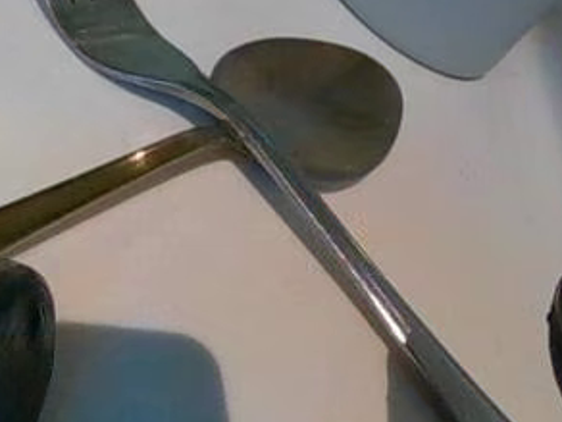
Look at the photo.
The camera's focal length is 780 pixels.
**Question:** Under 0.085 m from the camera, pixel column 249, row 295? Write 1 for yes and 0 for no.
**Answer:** 0

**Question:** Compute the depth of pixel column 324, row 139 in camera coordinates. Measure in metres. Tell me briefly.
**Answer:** It's roughly 0.164 m from the lens.

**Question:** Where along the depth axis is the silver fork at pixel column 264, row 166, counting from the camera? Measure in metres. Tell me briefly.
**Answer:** 0.149 m from the camera.

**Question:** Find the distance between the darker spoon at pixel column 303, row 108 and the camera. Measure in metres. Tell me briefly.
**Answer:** Maybe 0.167 m.

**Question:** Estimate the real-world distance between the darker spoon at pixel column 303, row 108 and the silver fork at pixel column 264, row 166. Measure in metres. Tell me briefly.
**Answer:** Around 0.024 m.

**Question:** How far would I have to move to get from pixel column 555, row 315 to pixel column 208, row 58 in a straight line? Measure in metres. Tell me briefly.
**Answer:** They're about 0.097 m apart.

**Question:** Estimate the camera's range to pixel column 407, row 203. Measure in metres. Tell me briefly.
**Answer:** Roughly 0.176 m.

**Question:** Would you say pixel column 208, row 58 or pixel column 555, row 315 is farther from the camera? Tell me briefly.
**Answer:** Farther: pixel column 208, row 58

